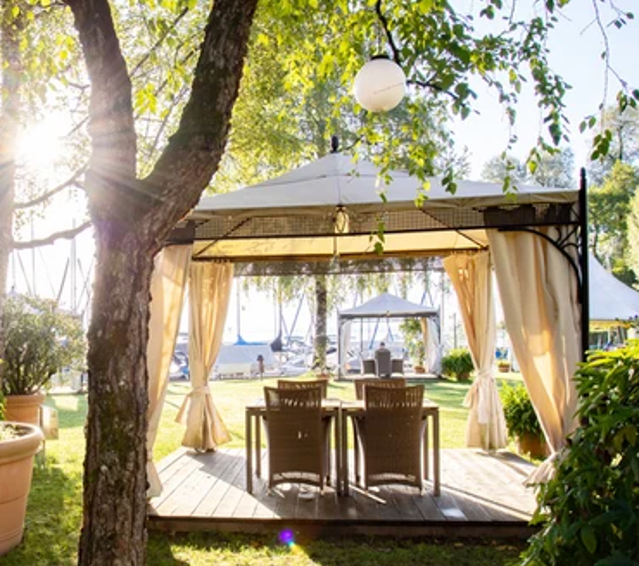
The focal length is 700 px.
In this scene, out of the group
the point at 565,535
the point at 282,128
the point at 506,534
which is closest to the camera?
the point at 565,535

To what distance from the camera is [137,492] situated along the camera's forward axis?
126 inches

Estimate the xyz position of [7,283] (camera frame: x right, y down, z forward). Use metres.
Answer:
(-3.71, 0.03, 8.43)

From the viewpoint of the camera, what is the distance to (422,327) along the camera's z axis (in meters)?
24.0

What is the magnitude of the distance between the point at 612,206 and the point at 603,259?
3692 millimetres

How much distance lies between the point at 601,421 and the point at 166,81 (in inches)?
134

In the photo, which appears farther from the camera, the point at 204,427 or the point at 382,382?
the point at 204,427

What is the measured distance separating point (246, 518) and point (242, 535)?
15 centimetres

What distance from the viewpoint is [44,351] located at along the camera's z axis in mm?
9234

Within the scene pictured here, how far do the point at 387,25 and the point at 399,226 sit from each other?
2.87 metres

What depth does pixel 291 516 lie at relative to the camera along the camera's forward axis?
17.5 feet

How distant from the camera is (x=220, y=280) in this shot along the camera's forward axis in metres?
8.58

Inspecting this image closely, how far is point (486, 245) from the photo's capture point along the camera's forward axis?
25.7 feet

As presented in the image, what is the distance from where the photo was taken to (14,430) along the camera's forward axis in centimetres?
542

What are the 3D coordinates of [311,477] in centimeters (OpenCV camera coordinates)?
(-6, 165, 581)

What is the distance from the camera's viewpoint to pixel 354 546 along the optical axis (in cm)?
505

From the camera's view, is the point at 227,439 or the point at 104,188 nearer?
the point at 104,188

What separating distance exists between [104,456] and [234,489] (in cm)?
330

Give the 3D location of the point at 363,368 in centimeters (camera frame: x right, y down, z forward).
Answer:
(61, 118, 948)

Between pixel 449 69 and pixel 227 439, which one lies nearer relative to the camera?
pixel 449 69

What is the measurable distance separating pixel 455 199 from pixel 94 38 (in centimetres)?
289

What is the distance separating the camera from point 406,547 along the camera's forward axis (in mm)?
4982

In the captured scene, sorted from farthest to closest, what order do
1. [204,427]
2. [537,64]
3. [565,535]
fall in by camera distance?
[204,427], [537,64], [565,535]
